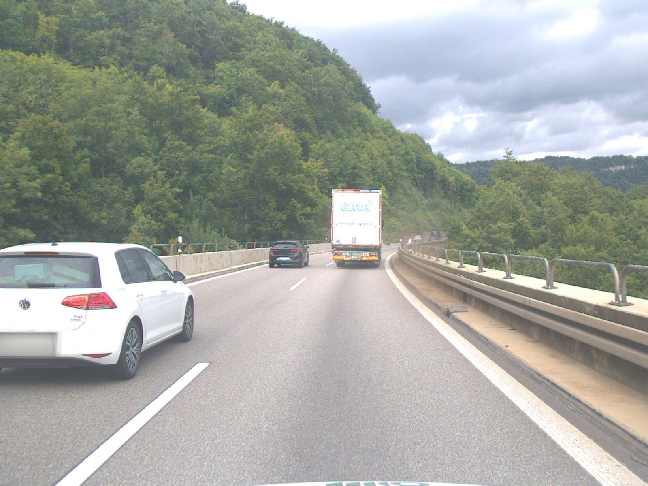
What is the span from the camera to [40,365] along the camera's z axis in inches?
214

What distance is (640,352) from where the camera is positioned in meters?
5.74

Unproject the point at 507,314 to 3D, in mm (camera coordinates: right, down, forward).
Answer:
(3132, 1168, 11103)

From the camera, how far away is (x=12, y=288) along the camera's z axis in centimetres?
568

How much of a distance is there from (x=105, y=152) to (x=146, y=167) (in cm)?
387

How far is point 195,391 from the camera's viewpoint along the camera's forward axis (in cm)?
667

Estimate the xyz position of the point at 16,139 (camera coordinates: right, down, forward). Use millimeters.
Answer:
(-21609, -6968, 46674)

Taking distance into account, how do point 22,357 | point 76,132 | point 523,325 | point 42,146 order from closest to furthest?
1. point 22,357
2. point 523,325
3. point 42,146
4. point 76,132

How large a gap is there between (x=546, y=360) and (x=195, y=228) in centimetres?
5181

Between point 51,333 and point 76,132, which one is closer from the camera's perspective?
point 51,333

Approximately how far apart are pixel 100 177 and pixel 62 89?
9.54 m

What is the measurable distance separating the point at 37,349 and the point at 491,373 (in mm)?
4825

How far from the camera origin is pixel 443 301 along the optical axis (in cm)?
1537

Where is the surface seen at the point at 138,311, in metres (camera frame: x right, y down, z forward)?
(-2.03, 0.71, 7.22)

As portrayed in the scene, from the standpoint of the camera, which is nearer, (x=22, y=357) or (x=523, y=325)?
(x=22, y=357)

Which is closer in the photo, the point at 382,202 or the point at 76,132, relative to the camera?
the point at 382,202

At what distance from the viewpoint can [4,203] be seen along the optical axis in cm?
4510

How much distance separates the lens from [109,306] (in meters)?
6.42

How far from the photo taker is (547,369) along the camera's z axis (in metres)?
7.24

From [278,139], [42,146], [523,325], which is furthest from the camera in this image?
[278,139]

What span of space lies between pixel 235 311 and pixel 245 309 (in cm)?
39

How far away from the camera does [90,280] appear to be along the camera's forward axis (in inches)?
245

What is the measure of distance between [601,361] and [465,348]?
248 cm
